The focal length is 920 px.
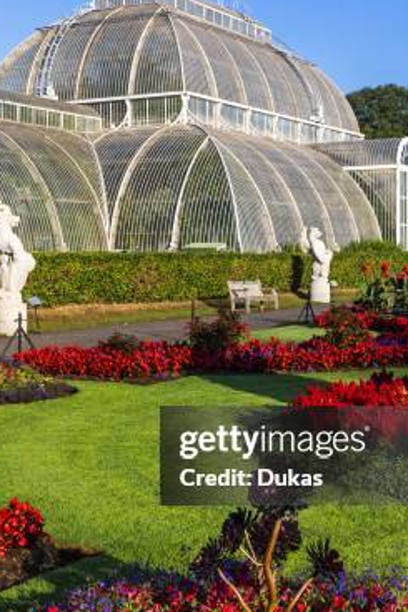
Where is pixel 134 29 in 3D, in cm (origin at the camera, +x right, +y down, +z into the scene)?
(-359, -1426, 4705)

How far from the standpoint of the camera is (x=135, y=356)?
49.7 feet

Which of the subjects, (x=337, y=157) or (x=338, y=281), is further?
(x=337, y=157)

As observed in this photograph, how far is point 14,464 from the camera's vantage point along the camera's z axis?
9.25m

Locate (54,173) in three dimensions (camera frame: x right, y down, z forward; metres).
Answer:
(-5.97, -5.29, 36.77)

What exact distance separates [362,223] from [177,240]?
544 inches

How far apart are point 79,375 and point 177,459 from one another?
12.1 metres

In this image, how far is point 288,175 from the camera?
140 feet

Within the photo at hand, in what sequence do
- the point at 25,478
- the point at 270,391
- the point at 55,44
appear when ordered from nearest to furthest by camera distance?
the point at 25,478
the point at 270,391
the point at 55,44

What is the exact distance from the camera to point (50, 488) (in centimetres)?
834

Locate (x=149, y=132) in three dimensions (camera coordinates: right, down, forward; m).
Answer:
(-2.51, -7.96, 41.93)

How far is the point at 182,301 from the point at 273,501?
88.5 feet

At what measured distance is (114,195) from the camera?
126 feet

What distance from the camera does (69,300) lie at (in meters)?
27.3

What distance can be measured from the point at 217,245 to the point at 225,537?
3248 cm

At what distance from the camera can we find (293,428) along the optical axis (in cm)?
328

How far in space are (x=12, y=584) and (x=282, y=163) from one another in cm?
3853

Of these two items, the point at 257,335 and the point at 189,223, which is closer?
the point at 257,335

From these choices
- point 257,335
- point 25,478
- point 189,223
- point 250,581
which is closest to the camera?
point 250,581

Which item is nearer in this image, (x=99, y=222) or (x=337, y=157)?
(x=99, y=222)

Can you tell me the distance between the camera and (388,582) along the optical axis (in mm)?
4801

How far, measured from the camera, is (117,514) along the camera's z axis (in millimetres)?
7488

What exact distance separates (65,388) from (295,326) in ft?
34.0
